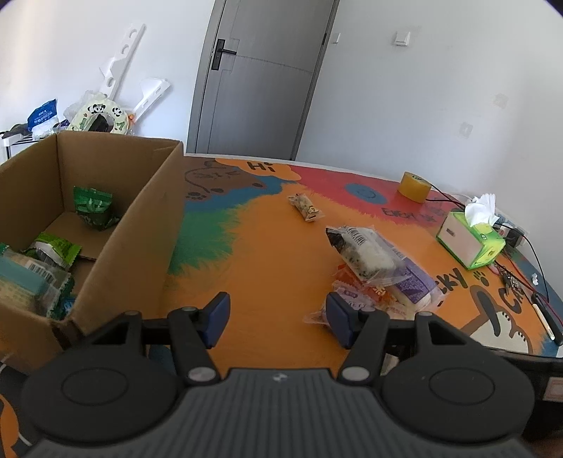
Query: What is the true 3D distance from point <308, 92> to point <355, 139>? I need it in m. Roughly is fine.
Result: 0.7 meters
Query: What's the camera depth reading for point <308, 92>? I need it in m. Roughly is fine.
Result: 1.8 meters
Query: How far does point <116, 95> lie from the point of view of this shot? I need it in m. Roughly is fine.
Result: 1.3 meters
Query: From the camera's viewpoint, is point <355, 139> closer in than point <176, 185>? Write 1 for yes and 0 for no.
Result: 0
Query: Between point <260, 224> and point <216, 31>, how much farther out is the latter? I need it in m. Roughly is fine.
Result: 1.0 meters
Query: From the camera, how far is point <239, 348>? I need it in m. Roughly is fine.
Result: 0.2 meters
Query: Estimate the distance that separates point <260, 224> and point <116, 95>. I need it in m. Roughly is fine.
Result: 1.7 meters
